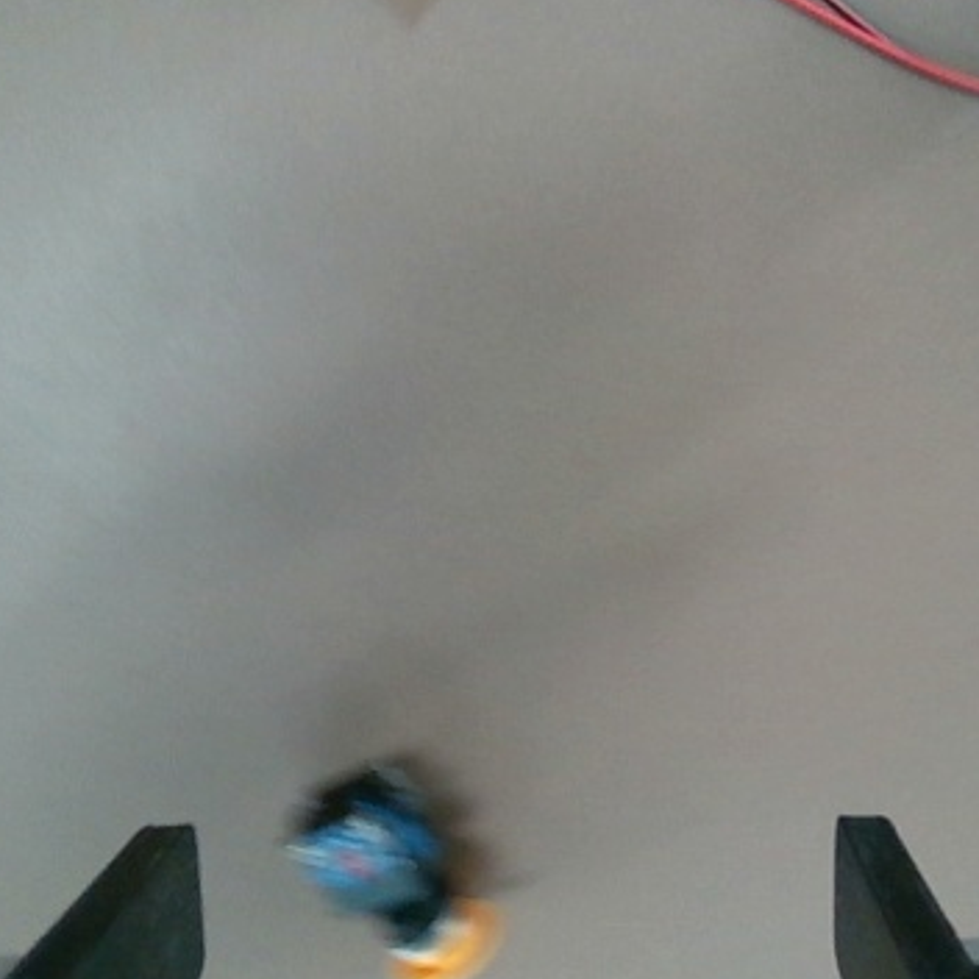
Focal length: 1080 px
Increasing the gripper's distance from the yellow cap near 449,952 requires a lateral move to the right.
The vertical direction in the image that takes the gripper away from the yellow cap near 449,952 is up.
